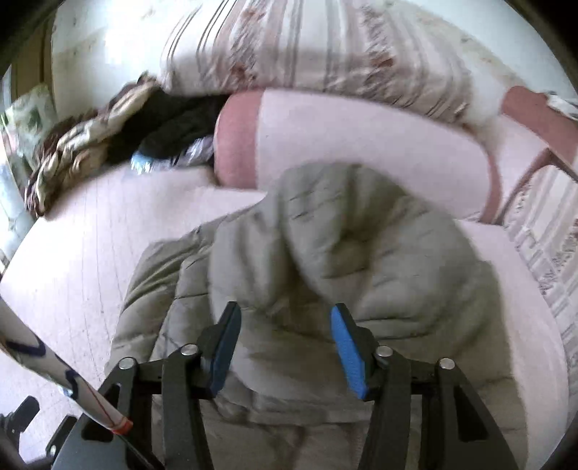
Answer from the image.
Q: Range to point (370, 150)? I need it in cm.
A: around 40.5 cm
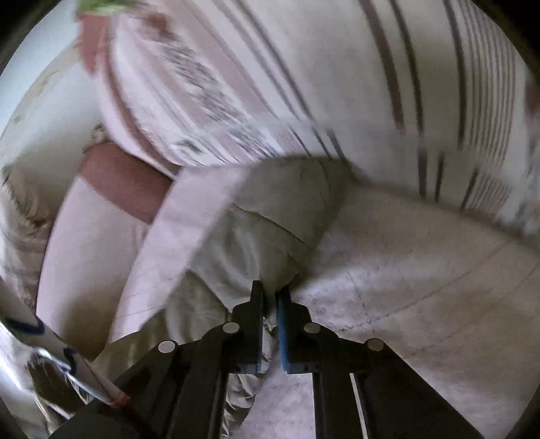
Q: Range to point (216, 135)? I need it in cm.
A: around 21.1 cm
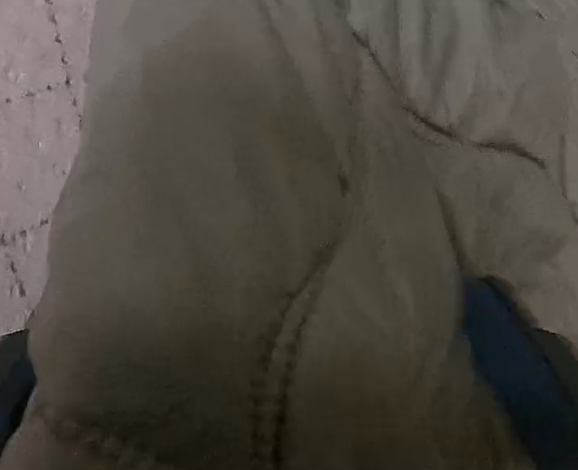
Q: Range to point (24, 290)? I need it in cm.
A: around 11.5 cm
